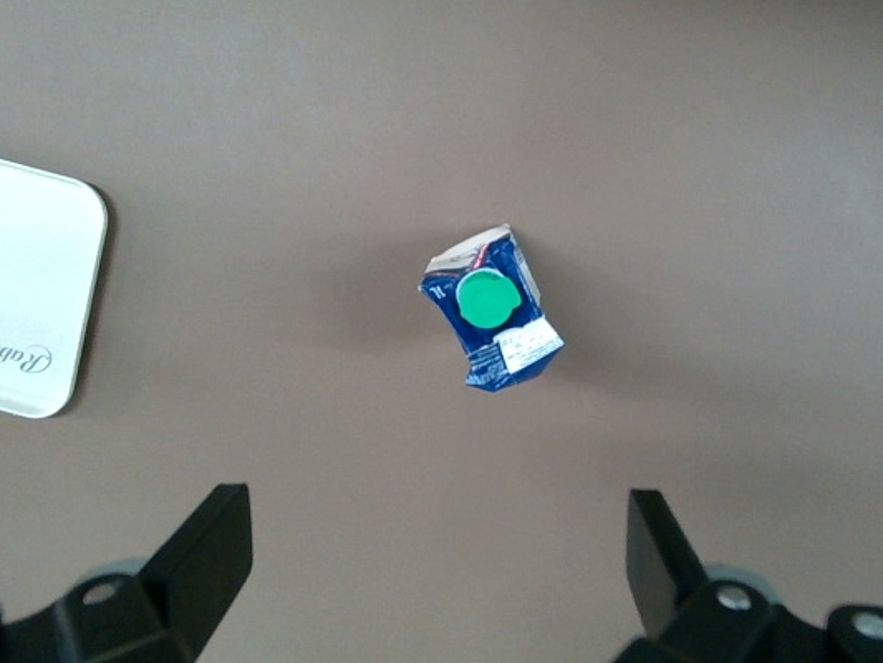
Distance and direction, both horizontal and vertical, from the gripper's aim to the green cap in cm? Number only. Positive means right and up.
[1.4, 2.1]
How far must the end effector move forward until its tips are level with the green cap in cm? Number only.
20.7
